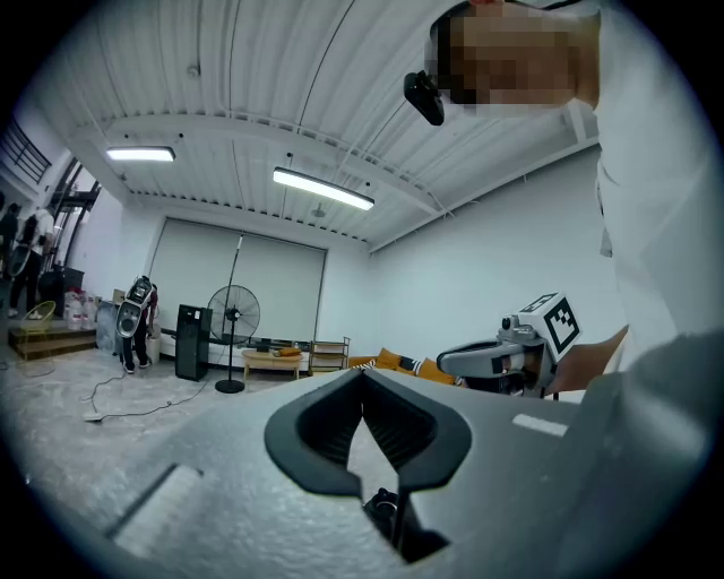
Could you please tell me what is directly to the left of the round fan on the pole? A tall black box-shaped cabinet stands just to the left of the fan.
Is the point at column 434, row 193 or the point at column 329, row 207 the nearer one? The point at column 434, row 193
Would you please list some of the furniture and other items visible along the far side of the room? There is a standing fan, a tall black cabinet, a low wooden table, a small shelf rack and some orange cushions.
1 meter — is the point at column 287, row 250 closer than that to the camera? No
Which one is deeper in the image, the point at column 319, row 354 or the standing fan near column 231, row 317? The point at column 319, row 354
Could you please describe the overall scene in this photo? This is a fisheye view of a bright indoor room with white walls, a ribbed white ceiling and long ceiling lights. Dark gripper jaws are in the foreground over a grey surface, and a person in white is close by on the right, near a device with a black-and-white marker cube. Other people and various furnishings can be seen in the background.
